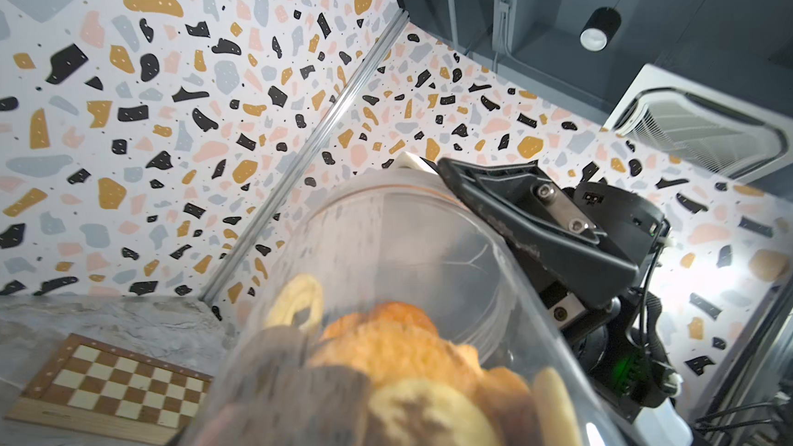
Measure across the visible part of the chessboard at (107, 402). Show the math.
Actual span ~ 12.4 cm
Edge pixels: (101, 434), (118, 347)
Span in pixels = sqrt((118 - 101)**2 + (434 - 347)**2) = 89 px
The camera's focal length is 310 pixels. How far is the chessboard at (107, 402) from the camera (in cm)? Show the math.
Distance = focal length * actual span / span in pixels = 310 * 12.4 / 89 = 43.2 cm
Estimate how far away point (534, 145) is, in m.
0.763
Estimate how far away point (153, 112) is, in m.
0.536
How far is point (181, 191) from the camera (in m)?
0.644
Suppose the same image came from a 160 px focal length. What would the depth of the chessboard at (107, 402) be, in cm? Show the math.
Distance = focal length * actual span / span in pixels = 160 * 12.4 / 89 = 22.3 cm
